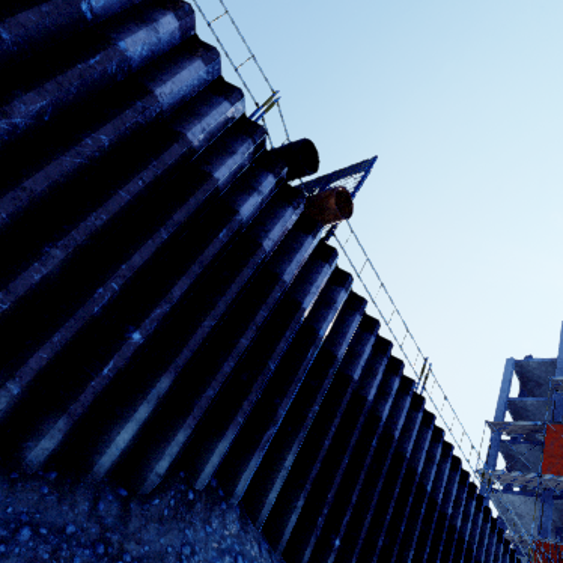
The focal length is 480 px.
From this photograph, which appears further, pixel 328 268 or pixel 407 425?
pixel 407 425

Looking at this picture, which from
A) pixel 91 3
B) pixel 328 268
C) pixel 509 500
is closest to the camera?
pixel 91 3

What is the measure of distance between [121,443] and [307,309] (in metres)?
3.09

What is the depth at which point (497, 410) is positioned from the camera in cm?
3588

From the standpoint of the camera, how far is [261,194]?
20.2ft

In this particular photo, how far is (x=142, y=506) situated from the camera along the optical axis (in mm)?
4157

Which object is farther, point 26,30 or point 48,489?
point 26,30

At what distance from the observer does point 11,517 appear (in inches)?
127

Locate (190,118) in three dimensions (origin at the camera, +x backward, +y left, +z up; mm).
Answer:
(-5608, 989, 1780)

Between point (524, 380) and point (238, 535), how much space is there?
1638 inches

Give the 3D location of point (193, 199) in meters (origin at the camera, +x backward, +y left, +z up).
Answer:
(-5.34, 0.93, 0.85)

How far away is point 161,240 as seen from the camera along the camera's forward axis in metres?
4.94

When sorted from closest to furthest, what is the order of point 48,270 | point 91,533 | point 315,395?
point 91,533 < point 48,270 < point 315,395

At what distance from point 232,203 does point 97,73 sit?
188 cm

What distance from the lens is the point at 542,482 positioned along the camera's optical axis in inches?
1125

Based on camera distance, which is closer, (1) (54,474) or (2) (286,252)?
(1) (54,474)

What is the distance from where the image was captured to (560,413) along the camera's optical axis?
32988 millimetres

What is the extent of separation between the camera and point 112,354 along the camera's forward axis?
14.3ft

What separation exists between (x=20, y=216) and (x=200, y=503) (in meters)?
3.06

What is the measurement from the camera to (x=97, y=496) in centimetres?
391

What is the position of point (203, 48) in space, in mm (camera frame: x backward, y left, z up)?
(-5907, 872, 2655)

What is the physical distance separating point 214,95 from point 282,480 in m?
4.66

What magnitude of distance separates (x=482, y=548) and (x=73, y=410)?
9496 mm
